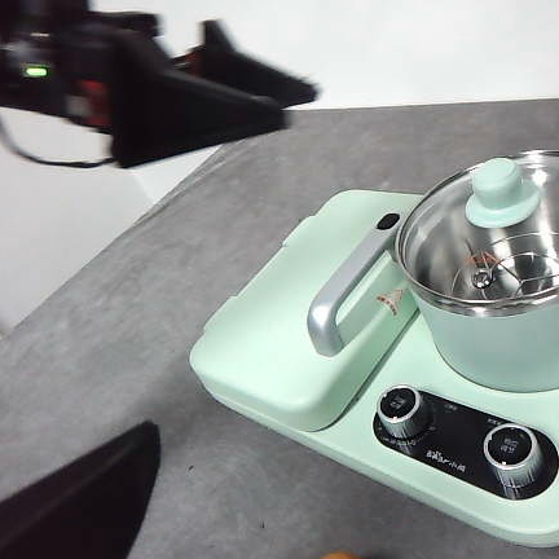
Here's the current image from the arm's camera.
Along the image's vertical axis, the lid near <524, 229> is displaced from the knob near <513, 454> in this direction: up.
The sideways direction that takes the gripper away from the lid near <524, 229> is left.
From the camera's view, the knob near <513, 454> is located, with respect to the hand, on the right.
